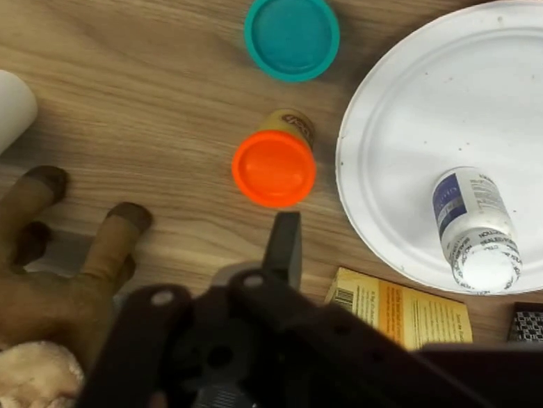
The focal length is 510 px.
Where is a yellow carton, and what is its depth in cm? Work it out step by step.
Pixel: (393, 310)
Edge pixels: (328, 293), (473, 337)
Span in pixels = sqrt((473 - 328)^2 + (337 - 293)^2) = 152 px
Actual span ≈ 11.6 cm
Depth = focal length * actual span / span in pixels = 510 * 11.6 / 152 = 38.9 cm
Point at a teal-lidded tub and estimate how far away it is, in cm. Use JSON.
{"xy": [292, 33], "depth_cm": 27.3}
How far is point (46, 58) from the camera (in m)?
0.34
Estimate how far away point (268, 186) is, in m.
0.32
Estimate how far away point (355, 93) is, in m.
0.32
